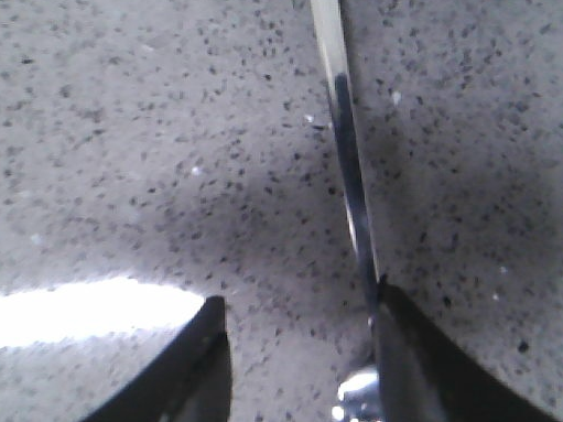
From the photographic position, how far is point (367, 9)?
0.155 metres

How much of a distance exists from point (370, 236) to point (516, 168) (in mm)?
48

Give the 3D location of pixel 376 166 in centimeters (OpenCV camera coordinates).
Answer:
(2.8, -1.3, 16.1)

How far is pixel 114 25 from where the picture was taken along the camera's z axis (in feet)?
0.514

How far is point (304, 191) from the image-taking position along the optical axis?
0.531 ft

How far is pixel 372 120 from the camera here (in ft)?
0.522

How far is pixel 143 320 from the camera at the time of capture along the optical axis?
6.57 inches

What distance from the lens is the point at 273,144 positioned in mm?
160

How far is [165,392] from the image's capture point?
0.079m

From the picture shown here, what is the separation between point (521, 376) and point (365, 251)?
6.1cm

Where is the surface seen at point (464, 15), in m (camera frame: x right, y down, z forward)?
(0.053, -0.057, 0.155)

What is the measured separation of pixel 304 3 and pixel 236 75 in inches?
1.13

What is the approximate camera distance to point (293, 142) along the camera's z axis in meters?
0.160

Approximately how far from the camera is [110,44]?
0.157 m

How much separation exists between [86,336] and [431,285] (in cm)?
10.5

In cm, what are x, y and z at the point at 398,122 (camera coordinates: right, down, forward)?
(3.5, -2.6, 15.9)

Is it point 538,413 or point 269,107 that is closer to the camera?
point 538,413

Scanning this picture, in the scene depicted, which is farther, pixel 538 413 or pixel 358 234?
pixel 358 234

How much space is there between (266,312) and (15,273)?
0.247 feet

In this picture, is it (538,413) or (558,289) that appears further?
(558,289)

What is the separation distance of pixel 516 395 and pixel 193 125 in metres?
0.114
